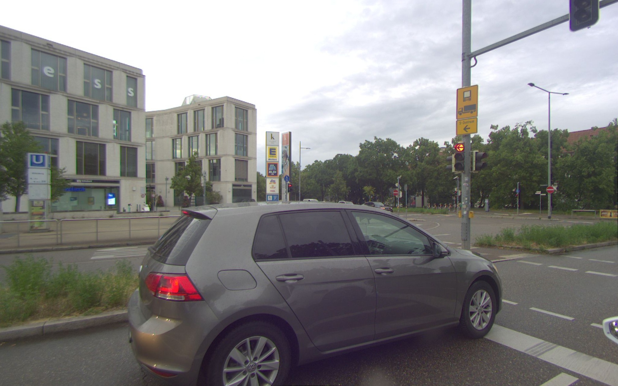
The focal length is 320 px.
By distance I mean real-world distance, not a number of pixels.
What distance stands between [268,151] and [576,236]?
3220 cm

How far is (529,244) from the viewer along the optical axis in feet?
33.1

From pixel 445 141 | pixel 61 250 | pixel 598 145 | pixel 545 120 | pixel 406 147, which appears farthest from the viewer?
pixel 445 141

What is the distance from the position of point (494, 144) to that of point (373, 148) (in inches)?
885

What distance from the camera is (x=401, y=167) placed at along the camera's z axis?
6107 centimetres

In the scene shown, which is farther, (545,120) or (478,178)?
(478,178)

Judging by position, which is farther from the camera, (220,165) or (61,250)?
(220,165)

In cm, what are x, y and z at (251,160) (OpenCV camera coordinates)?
(-990, -558, 5228)

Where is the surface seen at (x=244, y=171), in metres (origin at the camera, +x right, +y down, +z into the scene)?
(-10.84, -3.79, 51.60)

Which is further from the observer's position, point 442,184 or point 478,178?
point 442,184

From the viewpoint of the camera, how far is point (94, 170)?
34.2m

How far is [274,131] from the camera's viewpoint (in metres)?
39.5

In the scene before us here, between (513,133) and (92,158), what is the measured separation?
2305 inches

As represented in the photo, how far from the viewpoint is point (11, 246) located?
34.6 ft

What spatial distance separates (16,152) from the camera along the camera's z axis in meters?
20.5

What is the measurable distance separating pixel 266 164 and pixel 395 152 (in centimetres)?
3148

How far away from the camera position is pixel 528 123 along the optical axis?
48580 millimetres

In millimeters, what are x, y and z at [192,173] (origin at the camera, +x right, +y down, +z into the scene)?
(-8108, -1429, 21714)

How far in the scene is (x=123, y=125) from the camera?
1550 inches

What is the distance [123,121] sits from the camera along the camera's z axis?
129 feet

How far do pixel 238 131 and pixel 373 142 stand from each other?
2644 centimetres

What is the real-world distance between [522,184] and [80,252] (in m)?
53.5

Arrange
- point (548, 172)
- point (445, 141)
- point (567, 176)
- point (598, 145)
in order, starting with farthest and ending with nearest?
point (445, 141)
point (548, 172)
point (567, 176)
point (598, 145)
